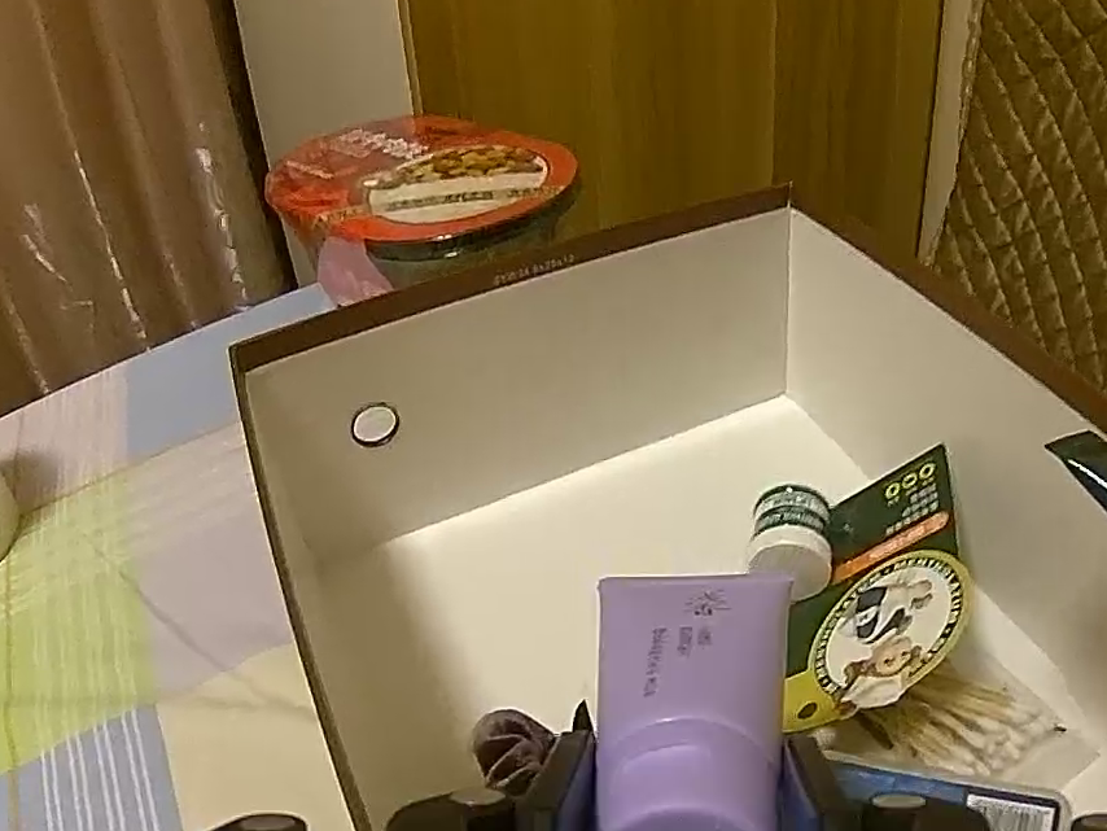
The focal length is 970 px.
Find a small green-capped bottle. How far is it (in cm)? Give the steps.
Position in the image: (790, 525)
Endpoints: (749, 541), (828, 541)
Apparent span = 828 - 749 = 79 px
True span ~ 2.9 cm
Distance from the camera = focal length * true span / apparent span = 970 * 2.9 / 79 = 35.6 cm
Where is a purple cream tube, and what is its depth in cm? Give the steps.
Position in the image: (682, 734)
Endpoints: (596, 755), (779, 760)
Apparent span = sqrt((779 - 596)**2 + (760 - 755)**2) = 183 px
True span ~ 2.5 cm
Distance from the camera = focal length * true span / apparent span = 970 * 2.5 / 183 = 13.3 cm
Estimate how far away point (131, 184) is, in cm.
116.8
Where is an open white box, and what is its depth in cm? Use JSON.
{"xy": [520, 475], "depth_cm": 42.0}
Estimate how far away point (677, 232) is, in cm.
38.3
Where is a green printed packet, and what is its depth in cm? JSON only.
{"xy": [887, 604], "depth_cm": 33.1}
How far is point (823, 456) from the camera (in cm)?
44.0
